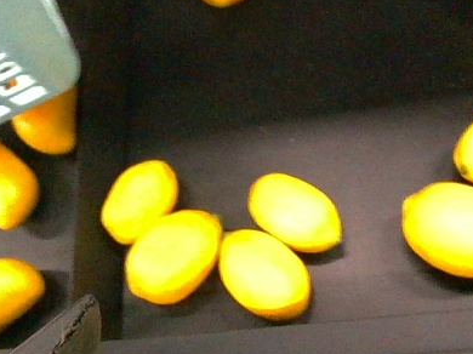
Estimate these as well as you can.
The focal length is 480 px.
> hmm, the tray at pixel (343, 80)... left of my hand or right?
right
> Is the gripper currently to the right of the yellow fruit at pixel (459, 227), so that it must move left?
No
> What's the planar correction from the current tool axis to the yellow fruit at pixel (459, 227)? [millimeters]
right 135, down 115
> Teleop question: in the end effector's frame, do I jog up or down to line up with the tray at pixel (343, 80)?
down
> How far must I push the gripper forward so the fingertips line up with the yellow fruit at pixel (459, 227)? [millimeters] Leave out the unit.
216
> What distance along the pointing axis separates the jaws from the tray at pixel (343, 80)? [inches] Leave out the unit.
15.6
